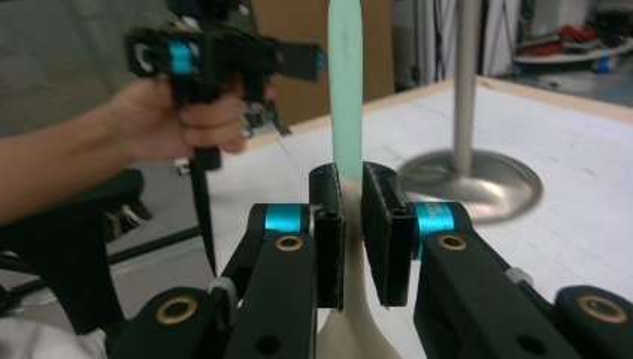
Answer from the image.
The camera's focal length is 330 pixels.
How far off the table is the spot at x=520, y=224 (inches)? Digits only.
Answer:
0.0
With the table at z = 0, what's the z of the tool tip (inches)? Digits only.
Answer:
5.5
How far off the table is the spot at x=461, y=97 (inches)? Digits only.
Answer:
3.9
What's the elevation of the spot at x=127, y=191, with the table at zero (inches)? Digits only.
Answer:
1.5
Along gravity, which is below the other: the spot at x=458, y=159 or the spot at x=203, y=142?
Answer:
spot at x=458, y=159
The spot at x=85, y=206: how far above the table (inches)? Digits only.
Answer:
1.5
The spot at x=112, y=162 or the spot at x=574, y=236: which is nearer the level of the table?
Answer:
spot at x=574, y=236
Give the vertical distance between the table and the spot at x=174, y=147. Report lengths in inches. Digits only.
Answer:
4.0
